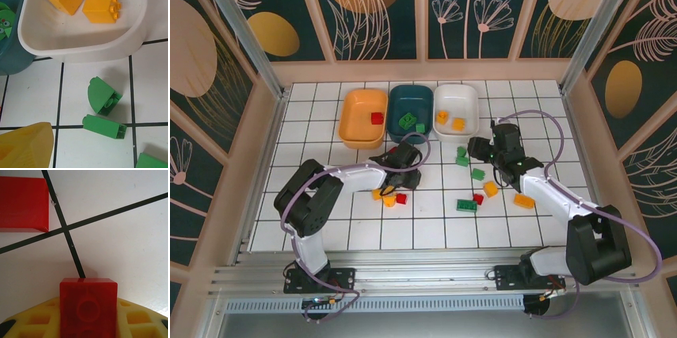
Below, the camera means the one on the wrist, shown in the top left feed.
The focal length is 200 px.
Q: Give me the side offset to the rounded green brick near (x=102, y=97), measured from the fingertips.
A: 1.0cm to the left
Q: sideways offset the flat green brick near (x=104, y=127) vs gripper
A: 0.8cm to the left
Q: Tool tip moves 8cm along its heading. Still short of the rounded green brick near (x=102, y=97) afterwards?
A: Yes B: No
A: A
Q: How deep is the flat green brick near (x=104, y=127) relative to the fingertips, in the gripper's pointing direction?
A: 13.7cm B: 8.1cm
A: B
